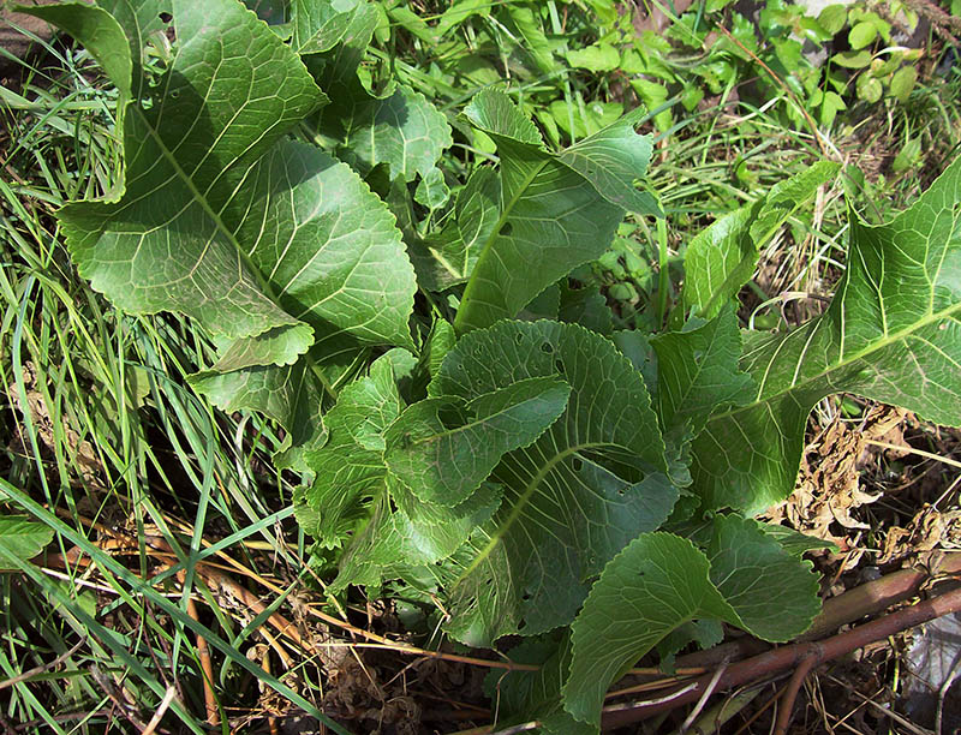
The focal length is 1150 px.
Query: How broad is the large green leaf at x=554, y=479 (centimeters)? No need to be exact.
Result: ~15 centimetres
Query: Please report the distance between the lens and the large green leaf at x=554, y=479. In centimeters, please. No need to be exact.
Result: ~67 centimetres
